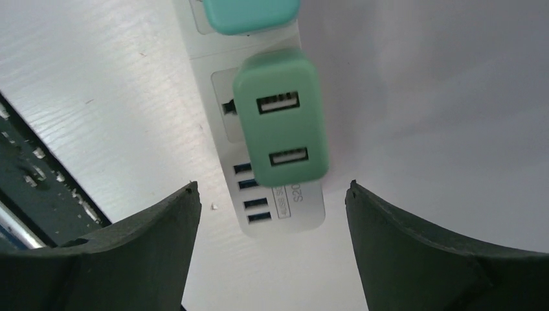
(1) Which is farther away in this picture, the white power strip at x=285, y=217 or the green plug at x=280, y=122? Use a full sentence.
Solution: Of the white power strip at x=285, y=217 and the green plug at x=280, y=122, the one farther from the camera is the white power strip.
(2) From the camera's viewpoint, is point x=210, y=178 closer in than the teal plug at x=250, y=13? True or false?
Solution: false
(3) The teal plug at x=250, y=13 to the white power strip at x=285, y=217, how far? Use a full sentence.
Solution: Measured in 3D, the distance from the teal plug at x=250, y=13 to the white power strip at x=285, y=217 is 4 in.
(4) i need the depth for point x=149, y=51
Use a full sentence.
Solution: The camera's distance to point x=149, y=51 comes out to 6 in.
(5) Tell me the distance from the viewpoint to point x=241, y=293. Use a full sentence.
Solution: The distance between the lens and point x=241, y=293 is 9 in.
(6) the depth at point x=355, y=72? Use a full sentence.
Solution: From the viewpoint of this photo, point x=355, y=72 is 6 in away.
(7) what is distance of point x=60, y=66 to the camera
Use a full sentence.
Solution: The z-distance from the camera to point x=60, y=66 is 6 in.
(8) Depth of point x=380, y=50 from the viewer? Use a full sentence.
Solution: Along the camera's viewing axis, point x=380, y=50 is 6 in out.
